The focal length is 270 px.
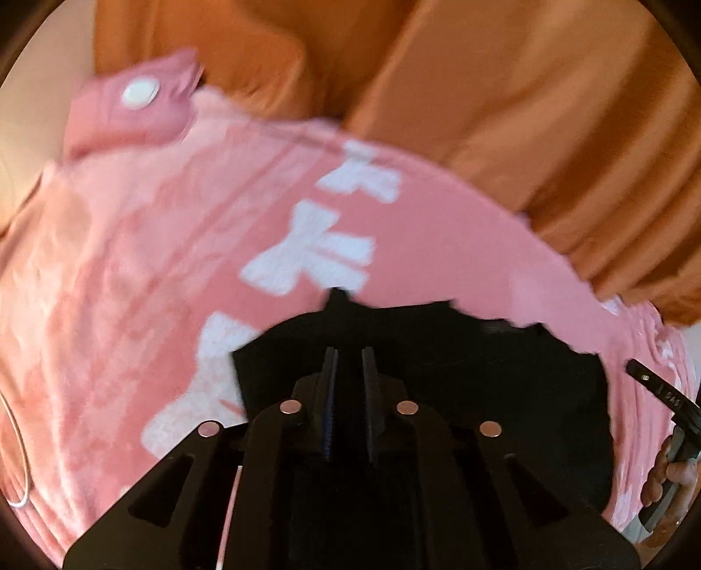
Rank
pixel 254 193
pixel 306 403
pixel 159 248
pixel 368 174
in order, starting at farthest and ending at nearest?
pixel 368 174 → pixel 254 193 → pixel 159 248 → pixel 306 403

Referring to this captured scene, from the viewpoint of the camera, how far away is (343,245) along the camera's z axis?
244 mm

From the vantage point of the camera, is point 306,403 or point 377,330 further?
point 377,330

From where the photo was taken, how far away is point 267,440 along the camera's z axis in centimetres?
6.3

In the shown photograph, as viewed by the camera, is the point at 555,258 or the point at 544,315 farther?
the point at 555,258

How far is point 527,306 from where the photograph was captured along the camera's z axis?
0.915 feet

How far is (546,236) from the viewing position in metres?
0.36

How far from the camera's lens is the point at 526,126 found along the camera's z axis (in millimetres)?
245

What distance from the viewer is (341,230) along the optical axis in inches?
9.95

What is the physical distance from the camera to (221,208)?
0.740ft

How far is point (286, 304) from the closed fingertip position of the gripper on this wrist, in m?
0.09

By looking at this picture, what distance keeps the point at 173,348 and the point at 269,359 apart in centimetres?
7.0

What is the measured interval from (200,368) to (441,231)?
27.7cm

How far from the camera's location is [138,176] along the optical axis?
0.685ft

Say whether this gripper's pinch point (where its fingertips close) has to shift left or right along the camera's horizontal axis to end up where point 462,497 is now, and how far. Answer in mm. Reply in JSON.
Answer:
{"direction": "right", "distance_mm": 25}

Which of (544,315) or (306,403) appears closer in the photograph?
(306,403)

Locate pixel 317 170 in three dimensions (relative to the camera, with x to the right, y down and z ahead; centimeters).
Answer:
(-3.9, -14.0, 29.3)

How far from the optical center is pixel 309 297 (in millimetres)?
207

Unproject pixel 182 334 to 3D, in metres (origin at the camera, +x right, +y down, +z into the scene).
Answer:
(-0.118, 0.031, 0.161)

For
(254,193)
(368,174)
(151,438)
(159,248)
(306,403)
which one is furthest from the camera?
(368,174)

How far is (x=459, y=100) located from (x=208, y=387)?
37.8cm

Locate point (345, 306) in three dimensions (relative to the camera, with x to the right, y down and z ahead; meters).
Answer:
(-0.004, 0.013, 0.208)

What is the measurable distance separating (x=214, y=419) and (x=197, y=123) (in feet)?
1.11

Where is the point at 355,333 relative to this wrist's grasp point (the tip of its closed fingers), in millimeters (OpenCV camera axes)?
(4, -2, 66)

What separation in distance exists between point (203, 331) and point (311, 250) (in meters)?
0.11

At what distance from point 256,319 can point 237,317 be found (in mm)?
14

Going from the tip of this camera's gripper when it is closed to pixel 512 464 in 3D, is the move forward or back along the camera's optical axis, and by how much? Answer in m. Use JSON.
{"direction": "back", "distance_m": 0.079}
